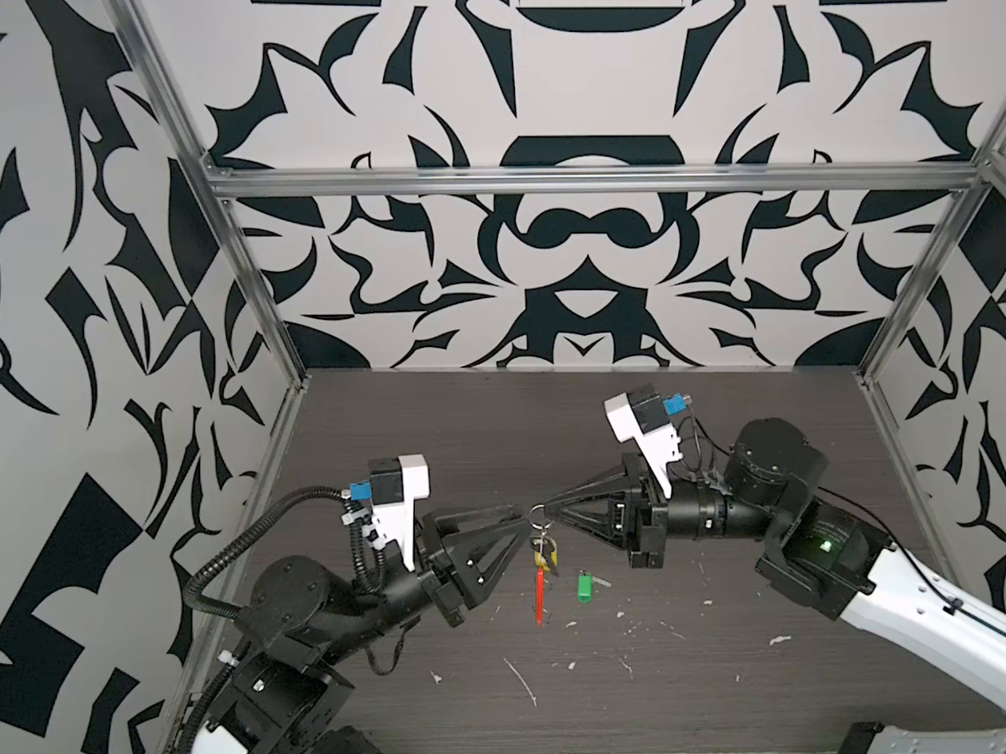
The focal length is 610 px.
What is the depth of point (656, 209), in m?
1.017
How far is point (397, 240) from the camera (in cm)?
105.4
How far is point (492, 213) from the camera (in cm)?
101.6
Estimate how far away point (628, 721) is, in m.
0.812
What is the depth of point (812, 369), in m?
1.251
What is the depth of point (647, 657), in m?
0.872
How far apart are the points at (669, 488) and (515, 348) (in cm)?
77.8
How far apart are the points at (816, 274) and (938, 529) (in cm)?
50.1
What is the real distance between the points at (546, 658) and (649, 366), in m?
0.653
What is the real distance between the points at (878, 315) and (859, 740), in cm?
80.7
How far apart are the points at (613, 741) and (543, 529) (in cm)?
41.6
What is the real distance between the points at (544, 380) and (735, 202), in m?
0.489
